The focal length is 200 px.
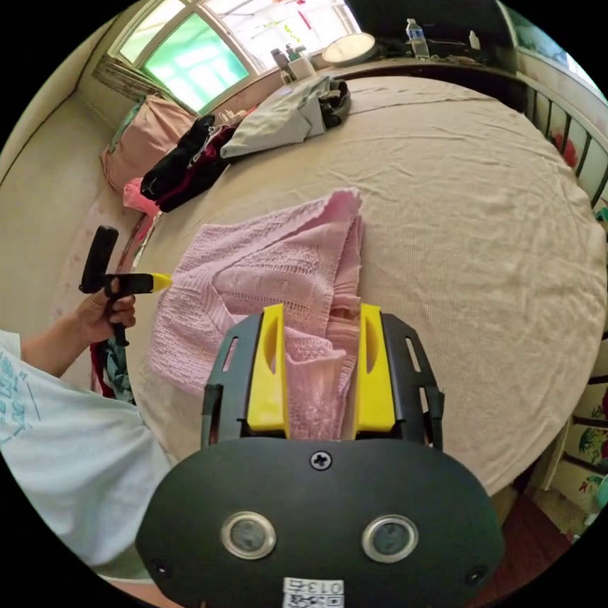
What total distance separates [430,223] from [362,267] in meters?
0.091

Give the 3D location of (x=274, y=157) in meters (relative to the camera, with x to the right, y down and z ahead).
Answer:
(-0.071, -0.330, 0.377)

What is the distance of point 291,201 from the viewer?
0.931ft

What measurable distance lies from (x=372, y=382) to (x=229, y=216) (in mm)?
395

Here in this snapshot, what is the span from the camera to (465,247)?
148 mm

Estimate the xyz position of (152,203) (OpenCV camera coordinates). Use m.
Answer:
(-0.817, -0.532, 0.806)

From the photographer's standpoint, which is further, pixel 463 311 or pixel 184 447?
pixel 184 447

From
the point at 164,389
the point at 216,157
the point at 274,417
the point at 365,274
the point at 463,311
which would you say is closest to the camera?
the point at 274,417

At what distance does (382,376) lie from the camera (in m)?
0.072

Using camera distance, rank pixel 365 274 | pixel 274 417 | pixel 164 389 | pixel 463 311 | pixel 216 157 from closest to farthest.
pixel 274 417 < pixel 463 311 < pixel 365 274 < pixel 164 389 < pixel 216 157

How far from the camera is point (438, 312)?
0.476 ft

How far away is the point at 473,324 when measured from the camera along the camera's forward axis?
0.127 meters

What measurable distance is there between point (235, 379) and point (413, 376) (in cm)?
7.2

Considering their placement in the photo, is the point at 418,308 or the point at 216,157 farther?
the point at 216,157

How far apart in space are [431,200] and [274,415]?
250 mm

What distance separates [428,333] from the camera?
0.472 ft

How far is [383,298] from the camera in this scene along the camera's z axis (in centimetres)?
17.3

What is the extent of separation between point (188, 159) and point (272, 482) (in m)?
0.676

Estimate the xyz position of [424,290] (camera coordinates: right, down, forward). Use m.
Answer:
(0.107, -0.012, 0.157)

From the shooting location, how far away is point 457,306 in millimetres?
138

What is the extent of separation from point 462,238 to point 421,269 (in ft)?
0.194

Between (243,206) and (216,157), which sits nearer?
(243,206)

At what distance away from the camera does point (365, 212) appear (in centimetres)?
21.4
